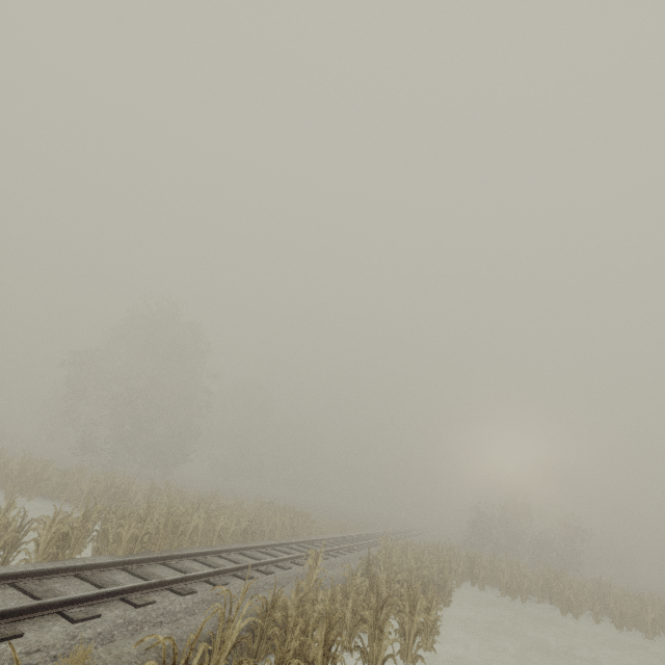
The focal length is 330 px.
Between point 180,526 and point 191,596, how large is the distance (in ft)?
16.0

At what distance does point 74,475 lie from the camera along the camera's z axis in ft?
61.2

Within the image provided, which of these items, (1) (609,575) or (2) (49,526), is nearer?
(2) (49,526)

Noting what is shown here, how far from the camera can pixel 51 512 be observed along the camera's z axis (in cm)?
1563

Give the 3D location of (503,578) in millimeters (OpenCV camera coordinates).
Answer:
(9631, 13846, 18734)

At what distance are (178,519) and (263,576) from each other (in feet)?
12.4

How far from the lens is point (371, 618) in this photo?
7.91 m

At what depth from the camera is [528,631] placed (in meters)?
14.2

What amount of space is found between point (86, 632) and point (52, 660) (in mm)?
661

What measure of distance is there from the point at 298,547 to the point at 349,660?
8.53 meters

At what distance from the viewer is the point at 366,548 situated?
66.5ft

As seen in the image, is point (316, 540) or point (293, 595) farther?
point (316, 540)

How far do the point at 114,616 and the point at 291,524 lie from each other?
50.0ft

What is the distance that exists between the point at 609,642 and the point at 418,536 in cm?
2300

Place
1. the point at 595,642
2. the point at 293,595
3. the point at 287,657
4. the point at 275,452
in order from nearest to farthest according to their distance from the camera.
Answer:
the point at 287,657
the point at 293,595
the point at 595,642
the point at 275,452

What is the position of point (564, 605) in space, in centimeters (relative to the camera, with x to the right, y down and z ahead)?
(1202, 1411, 1720)

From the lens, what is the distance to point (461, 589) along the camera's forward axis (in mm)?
18672

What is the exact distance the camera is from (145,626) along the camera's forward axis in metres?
6.09

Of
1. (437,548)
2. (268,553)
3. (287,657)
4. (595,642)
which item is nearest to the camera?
(287,657)

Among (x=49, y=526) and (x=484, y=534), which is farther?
(x=484, y=534)
